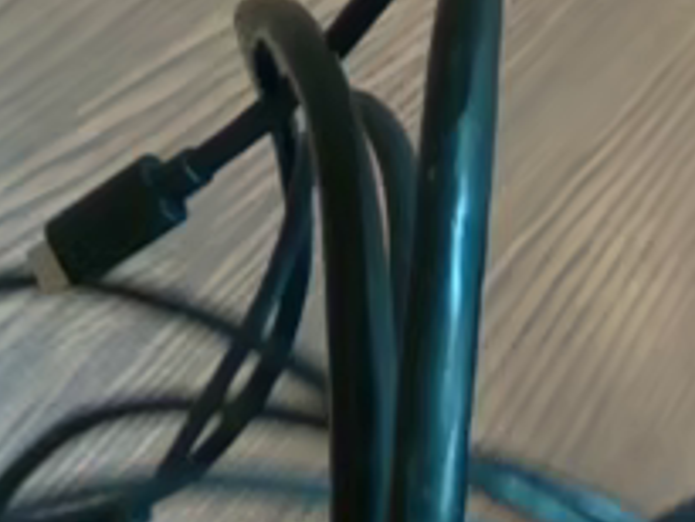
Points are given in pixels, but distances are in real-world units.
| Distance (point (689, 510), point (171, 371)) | 0.269 metres |
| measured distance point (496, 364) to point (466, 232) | 0.407 metres |
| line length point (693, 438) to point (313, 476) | 0.210 metres |
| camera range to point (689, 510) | 0.168 metres |
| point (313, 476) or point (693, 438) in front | point (313, 476) |
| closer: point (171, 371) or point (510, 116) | point (171, 371) |
